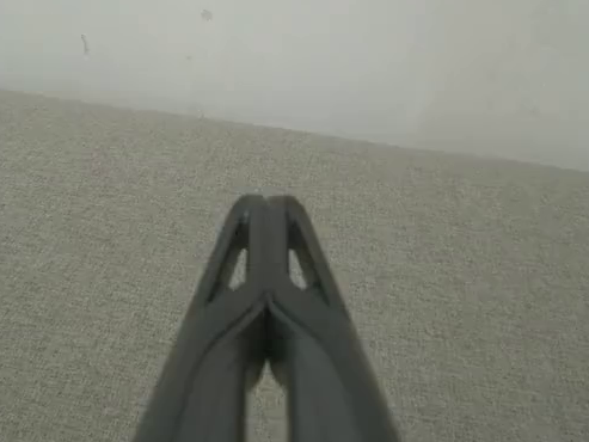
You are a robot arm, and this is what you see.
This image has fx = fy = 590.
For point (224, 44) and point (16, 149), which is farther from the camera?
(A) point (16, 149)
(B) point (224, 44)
B
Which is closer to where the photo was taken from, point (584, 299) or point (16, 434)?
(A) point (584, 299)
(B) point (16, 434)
B
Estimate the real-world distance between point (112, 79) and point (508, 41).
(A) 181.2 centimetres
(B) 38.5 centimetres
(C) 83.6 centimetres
B
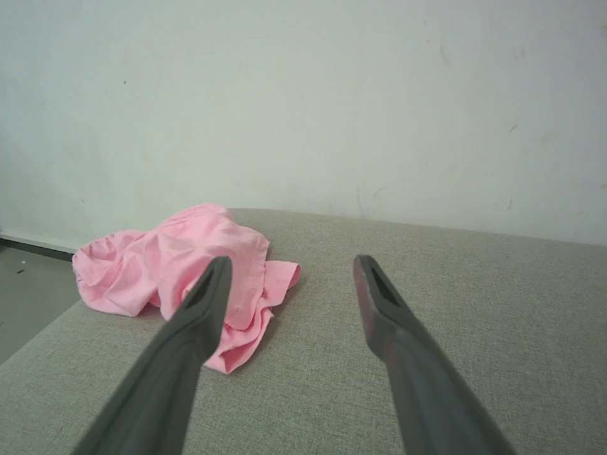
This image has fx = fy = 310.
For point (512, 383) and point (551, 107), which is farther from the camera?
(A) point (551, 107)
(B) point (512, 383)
A
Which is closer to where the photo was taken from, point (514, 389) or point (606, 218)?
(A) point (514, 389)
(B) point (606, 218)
A
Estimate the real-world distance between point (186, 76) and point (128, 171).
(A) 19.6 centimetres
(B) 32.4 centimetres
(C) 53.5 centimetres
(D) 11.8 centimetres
B
